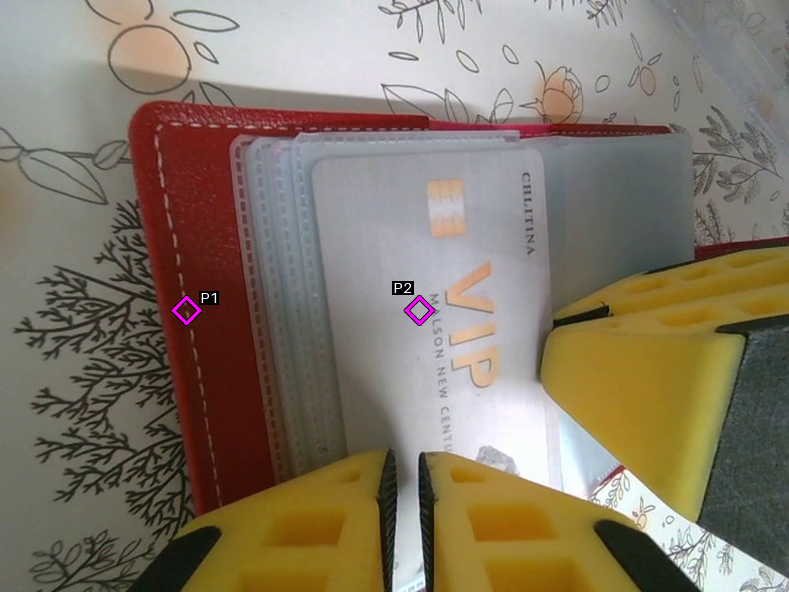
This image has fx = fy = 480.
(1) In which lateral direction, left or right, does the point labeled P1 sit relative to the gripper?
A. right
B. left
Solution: B. left
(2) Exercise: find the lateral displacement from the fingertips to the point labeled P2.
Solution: 0.2 cm right
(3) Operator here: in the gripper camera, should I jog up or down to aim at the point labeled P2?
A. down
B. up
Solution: B. up
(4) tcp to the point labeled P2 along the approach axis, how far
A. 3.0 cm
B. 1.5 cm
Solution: B. 1.5 cm
